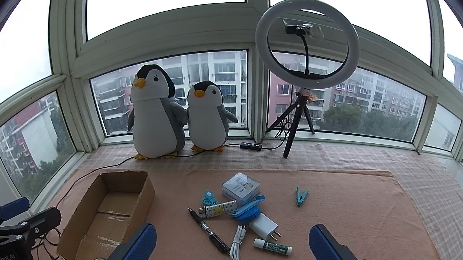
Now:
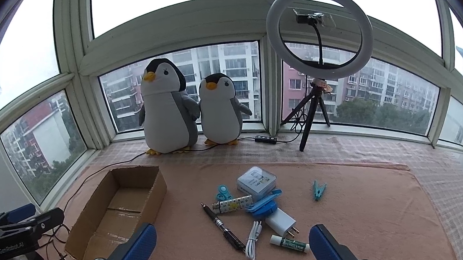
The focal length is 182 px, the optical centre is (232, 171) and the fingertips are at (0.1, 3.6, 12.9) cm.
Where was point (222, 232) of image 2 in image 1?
[207, 236]
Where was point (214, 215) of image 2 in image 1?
[200, 219]
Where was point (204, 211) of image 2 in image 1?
[191, 216]
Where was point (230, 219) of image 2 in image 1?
[215, 224]
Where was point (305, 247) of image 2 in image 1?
[287, 250]
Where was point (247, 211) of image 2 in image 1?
[232, 215]
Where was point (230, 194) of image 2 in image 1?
[215, 199]
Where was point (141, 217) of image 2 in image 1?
[131, 221]
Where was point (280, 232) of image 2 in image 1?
[263, 235]
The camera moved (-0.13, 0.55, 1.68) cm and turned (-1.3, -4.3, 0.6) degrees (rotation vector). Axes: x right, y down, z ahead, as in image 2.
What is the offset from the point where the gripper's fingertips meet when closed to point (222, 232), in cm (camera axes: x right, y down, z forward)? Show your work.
In image 1: (207, 236)
Lens distortion: small
Without the rotation = (207, 236) rotated by (1.3, 4.3, -0.6) degrees = (222, 231)
Parallax in y = 231 - 232 = -1 px, too small to triangulate
Depth ≈ 32.8 cm
Right of the camera ≈ -1.9 cm
Down from the camera ≈ 11.4 cm
Offset = (right, down, depth) - fingertips = (-1.9, 11.4, 32.8) - (0.1, 3.6, 12.9) = (-2.0, 7.8, 19.9) cm
Between the fingers? no
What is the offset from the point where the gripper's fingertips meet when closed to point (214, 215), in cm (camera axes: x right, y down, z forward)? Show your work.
In image 1: (200, 219)
Lens distortion: small
Without the rotation = (200, 219) rotated by (1.3, 4.3, -0.6) degrees = (215, 214)
Parallax in x = 215 - 214 = 1 px, too small to triangulate
Depth ≈ 35.0 cm
Right of the camera = (x - centre x) * depth / focal length = (214 - 232) * 35.0 / 182 = -3.5 cm
Down from the camera = (y - centre y) * depth / focal length = (215 - 171) * 35.0 / 182 = 8.5 cm
Offset = (right, down, depth) - fingertips = (-3.5, 8.5, 35.0) - (0.1, 3.6, 12.9) = (-3.6, 4.9, 22.1) cm
Between the fingers? no
